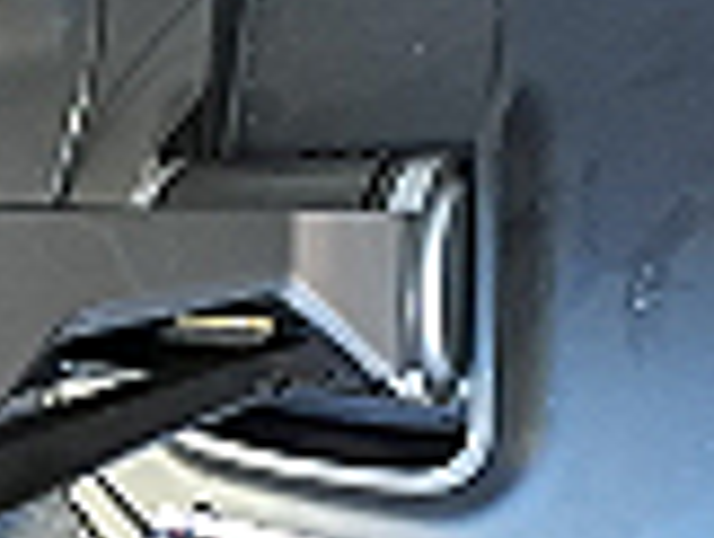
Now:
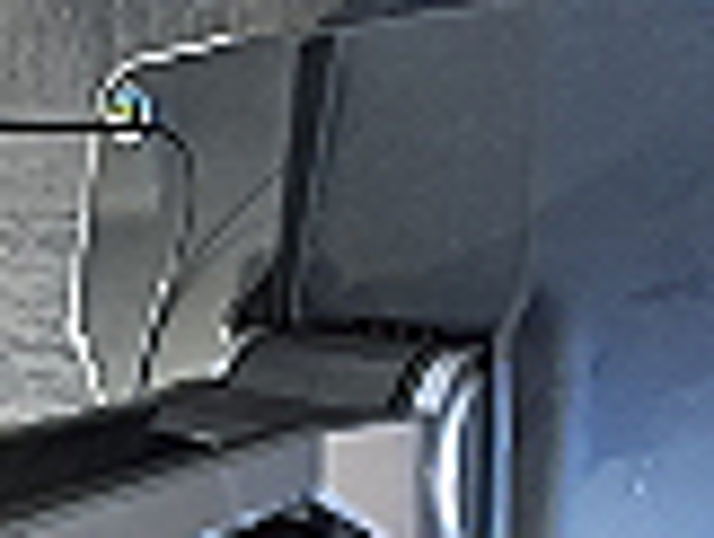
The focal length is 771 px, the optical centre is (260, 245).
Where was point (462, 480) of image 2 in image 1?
[445, 296]
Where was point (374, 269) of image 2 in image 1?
[322, 95]
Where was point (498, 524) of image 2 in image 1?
[480, 354]
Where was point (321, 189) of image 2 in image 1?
[257, 13]
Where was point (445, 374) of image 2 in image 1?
[423, 171]
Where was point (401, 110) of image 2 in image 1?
out of view
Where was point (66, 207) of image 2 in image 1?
out of view
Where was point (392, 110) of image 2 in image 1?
out of view
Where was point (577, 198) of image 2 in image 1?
out of view
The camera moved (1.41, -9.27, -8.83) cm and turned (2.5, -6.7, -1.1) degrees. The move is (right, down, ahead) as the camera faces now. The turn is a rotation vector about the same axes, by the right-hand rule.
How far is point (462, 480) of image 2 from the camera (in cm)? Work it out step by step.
Match in image 1: (445, 296)
Lens distortion: small
Without the rotation = (445, 296) rotated by (-2.5, 6.7, 1.1) degrees = (543, 337)
Shift in y = 337 - 480 = -143 px
Pixels from centre = 337 - 245 = 92 px
Depth = (focal length · move down - pixels from centre · move ahead) / shift = (771 · (-9.27) - 92 · (-8.83)) / (-143) = (-7147.17 - (-812.36)) / (-143) = -6334.81 / (-143) = 44.3 cm
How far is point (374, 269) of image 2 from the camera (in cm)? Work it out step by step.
Match in image 1: (322, 95)
Lens distortion: small
Without the rotation = (322, 95) rotated by (-2.5, 6.7, 1.1) degrees = (416, 130)
Shift in y = 130 - 269 = -139 px
Pixels from centre = 130 - 245 = -115 px
Depth = (focal length · move down - pixels from centre · move ahead) / shift = (771 · (-9.27) - (-115) · (-8.83)) / (-139) = (-7147.17 - 1015.45) / (-139) = -8162.62 / (-139) = 58.7 cm
